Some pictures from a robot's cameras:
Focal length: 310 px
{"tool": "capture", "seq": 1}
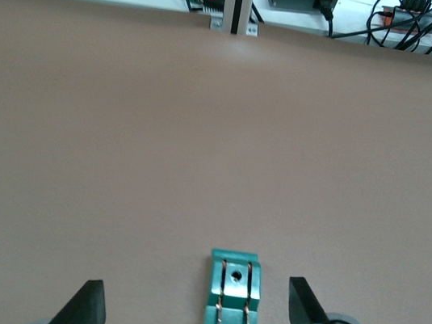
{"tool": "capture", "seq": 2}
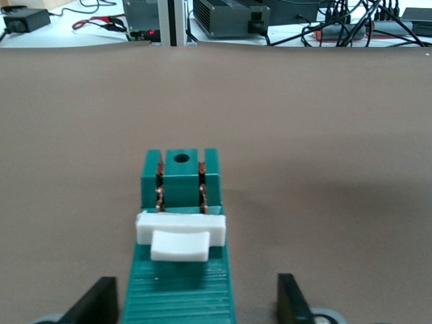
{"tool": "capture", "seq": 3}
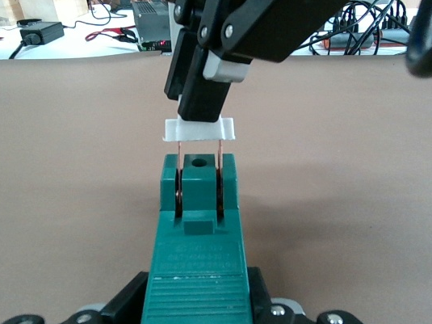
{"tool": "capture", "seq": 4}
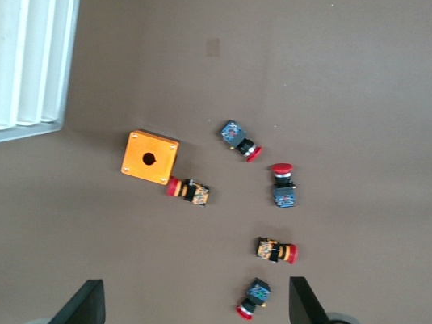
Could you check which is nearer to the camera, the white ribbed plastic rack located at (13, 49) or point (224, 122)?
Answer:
The white ribbed plastic rack located at (13, 49)
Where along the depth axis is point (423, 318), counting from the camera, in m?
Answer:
About 0.655 metres
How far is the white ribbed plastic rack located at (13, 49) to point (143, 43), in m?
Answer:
About 0.203 metres
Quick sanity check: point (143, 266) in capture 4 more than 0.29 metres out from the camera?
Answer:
Yes
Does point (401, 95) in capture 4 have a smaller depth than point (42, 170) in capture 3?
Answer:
No
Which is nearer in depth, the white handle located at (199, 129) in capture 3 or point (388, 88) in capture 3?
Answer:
The white handle located at (199, 129) in capture 3
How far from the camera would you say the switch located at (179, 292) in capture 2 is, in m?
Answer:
About 0.119 metres
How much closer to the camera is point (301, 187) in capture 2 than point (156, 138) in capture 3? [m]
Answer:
0.069 metres
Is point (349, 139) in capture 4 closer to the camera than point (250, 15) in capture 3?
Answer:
No
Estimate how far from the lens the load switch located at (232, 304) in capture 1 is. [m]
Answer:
About 0.247 metres
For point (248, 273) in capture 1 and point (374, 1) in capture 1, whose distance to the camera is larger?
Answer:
Point (374, 1) in capture 1
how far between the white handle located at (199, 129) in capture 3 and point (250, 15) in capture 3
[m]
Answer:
About 0.072 metres
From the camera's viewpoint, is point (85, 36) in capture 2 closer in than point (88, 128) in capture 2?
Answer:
No
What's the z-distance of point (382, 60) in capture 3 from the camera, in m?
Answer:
About 0.519 metres
